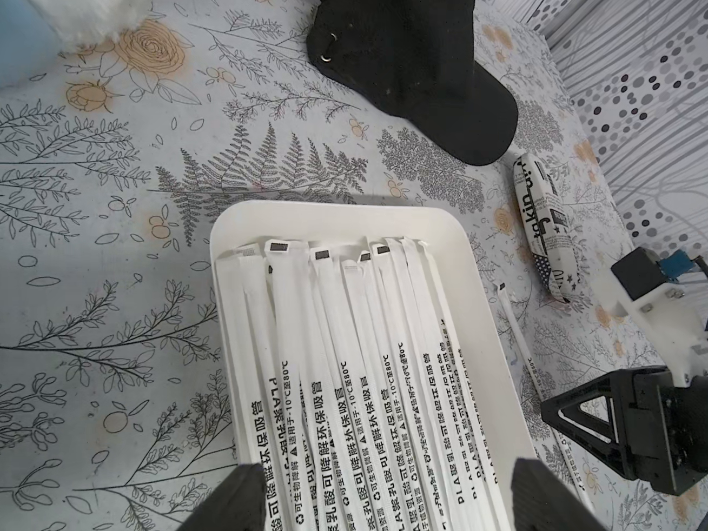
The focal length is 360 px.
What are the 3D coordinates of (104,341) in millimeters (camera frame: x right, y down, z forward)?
(-118, 34, 185)

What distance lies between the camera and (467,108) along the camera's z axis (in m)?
0.37

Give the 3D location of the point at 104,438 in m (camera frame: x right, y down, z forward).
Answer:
(-0.111, 0.073, 0.173)

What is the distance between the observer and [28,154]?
197mm

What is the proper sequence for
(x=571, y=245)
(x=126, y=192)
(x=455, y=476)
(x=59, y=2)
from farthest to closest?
1. (x=571, y=245)
2. (x=455, y=476)
3. (x=126, y=192)
4. (x=59, y=2)

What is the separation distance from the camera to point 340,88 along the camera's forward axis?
32.5cm

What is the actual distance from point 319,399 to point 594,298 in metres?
0.38

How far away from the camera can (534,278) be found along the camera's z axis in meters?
0.37

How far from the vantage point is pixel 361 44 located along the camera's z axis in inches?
12.25

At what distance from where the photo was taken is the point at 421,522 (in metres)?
0.22

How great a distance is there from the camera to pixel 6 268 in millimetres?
178

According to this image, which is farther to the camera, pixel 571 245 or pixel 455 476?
pixel 571 245

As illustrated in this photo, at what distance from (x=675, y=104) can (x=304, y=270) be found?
63.9 centimetres

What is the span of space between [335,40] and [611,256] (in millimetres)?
444

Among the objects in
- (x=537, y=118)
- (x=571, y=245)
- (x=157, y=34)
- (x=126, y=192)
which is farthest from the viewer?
(x=537, y=118)

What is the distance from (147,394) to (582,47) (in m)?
0.79

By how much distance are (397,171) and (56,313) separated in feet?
0.82

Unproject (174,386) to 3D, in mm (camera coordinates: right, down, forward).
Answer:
(-90, 58, 192)

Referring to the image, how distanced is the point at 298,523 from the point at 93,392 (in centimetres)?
11.3

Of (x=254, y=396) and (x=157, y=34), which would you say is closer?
(x=254, y=396)

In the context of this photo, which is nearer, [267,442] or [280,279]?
[267,442]

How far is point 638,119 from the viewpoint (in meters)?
0.56

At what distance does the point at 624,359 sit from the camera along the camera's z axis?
40.7 cm
